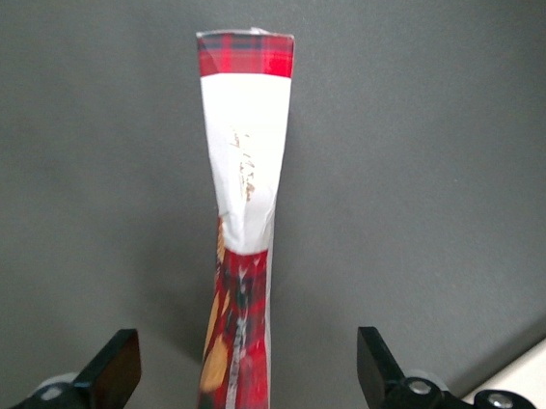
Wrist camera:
* **depth at the spot at (222,350):** 165 millimeters
* **the spot at (352,384) distance to camera:** 279 millimeters
* **depth at the spot at (472,259):** 268 millimeters
* **depth reading for the spot at (464,268):** 269 millimeters
* **3D dist the spot at (11,6) to the spot at (362,89):** 240 millimeters
* **estimated 3D distance, the spot at (222,350) to the spot at (448,71):** 227 millimeters
